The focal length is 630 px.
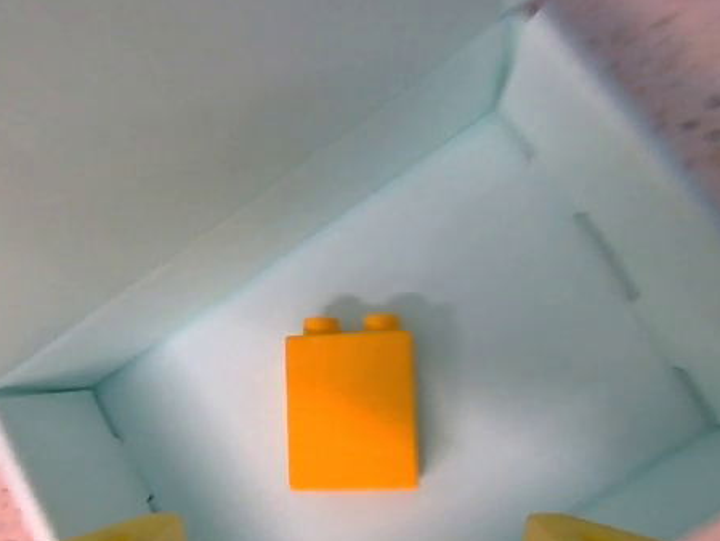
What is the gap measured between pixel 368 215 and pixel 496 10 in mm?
65

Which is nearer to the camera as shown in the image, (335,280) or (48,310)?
(48,310)

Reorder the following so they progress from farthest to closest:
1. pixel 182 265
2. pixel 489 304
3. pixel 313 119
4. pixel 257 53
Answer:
pixel 489 304 → pixel 182 265 → pixel 313 119 → pixel 257 53

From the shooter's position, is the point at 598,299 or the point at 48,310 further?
the point at 598,299

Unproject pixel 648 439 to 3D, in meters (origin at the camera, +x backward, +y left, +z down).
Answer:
(-0.156, -0.072, 0.042)

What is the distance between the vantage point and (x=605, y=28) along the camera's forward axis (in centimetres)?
17.3

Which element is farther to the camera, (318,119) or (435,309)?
(435,309)

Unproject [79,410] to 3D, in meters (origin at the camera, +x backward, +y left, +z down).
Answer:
(-0.171, 0.079, 0.039)

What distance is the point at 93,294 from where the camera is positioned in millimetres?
131

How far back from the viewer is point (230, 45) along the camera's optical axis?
0.091 m

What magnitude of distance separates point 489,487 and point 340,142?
0.309ft

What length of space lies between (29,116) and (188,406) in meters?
0.113

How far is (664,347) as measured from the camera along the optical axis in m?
0.159

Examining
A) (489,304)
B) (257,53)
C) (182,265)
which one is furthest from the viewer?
(489,304)

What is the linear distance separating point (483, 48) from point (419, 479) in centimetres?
10.6

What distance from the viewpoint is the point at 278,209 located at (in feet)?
0.489

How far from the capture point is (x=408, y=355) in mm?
154

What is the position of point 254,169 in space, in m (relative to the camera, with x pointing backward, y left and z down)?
(-0.125, 0.021, -0.020)

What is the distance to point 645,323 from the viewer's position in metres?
0.160

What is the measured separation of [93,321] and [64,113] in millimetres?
72

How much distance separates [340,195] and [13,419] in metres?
0.098

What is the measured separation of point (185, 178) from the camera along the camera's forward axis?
0.113m

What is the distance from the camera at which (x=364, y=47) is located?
0.111 meters
